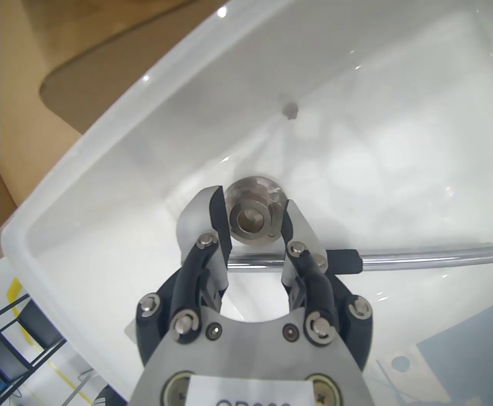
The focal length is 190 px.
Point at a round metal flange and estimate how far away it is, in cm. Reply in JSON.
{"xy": [255, 200], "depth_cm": 12.7}
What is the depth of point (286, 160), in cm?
13.6
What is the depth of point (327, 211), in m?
0.144
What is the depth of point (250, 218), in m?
0.133
